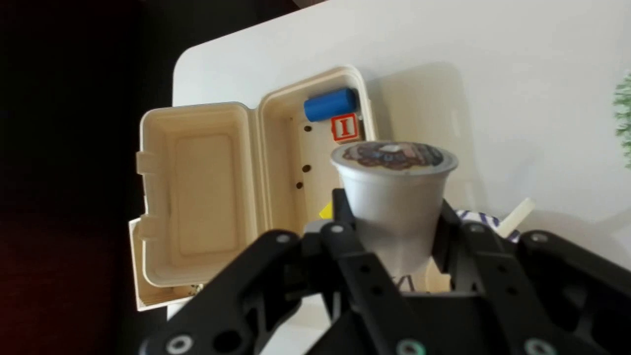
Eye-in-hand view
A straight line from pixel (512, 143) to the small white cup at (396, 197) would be 31 cm long.
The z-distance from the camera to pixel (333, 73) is 44 cm.
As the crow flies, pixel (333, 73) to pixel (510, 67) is 19 cm.
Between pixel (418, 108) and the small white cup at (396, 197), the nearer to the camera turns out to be the small white cup at (396, 197).
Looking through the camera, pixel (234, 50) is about 58 cm away.
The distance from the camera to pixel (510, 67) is 39 cm.
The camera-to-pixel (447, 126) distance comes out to 41 cm.
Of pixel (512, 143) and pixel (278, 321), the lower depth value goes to pixel (278, 321).
